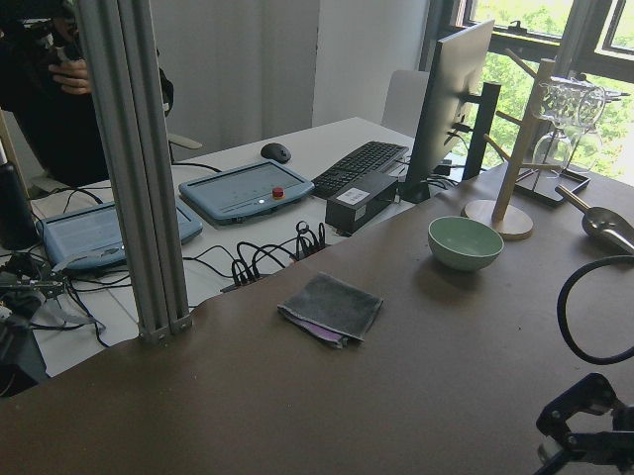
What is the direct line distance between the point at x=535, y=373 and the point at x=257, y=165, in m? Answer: I get 0.684 m.
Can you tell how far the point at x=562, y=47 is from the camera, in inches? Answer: About 53.3 in from the camera.
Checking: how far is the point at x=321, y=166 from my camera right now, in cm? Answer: 101.6 cm.
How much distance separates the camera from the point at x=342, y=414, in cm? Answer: Somewhere near 45.7 cm.
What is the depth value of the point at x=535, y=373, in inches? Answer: Around 20.3 in.
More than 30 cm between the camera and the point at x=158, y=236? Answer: yes
